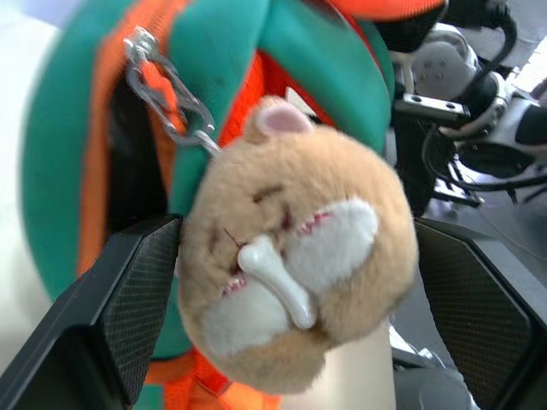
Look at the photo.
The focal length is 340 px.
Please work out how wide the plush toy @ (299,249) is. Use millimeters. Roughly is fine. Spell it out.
Fifty-seven millimetres.
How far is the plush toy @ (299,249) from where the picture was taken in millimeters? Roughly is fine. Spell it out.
Seventy-eight millimetres.
